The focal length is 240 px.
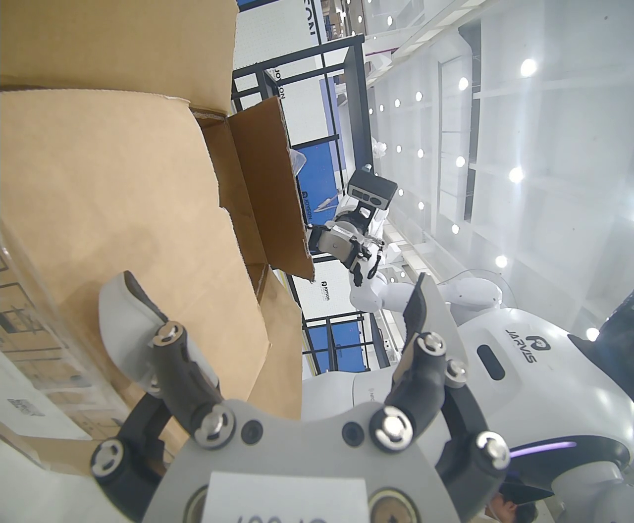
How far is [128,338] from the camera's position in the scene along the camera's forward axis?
76 mm

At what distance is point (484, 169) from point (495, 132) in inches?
22.89

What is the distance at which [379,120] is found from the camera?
562.4cm

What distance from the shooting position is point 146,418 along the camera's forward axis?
0.074m

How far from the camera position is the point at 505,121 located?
3.365 meters

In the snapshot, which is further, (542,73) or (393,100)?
(393,100)

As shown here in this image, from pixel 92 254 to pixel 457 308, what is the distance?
2.239ft

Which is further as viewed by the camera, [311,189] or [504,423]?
[311,189]

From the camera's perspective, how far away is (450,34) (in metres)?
3.482

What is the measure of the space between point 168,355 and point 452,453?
0.088 meters

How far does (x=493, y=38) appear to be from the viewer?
120.25 inches

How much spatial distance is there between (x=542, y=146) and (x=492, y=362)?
175.34 inches

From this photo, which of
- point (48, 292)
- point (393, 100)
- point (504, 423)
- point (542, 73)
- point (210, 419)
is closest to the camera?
point (210, 419)

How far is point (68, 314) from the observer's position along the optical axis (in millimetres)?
85

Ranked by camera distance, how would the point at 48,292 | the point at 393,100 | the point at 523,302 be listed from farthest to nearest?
the point at 393,100 → the point at 523,302 → the point at 48,292

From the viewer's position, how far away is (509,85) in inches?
122.89

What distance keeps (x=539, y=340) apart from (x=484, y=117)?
4.876 meters

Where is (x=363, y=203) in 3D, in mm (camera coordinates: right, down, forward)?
(97, -100, 377)

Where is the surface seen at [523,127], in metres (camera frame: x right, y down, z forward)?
(3.224, -2.017, 3.187)

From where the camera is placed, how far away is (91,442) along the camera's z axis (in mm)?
132

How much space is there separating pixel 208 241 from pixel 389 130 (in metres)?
6.655

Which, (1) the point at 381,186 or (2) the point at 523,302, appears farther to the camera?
(2) the point at 523,302

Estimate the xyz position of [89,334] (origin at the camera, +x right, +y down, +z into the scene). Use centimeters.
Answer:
(-8.6, 2.8, 9.1)
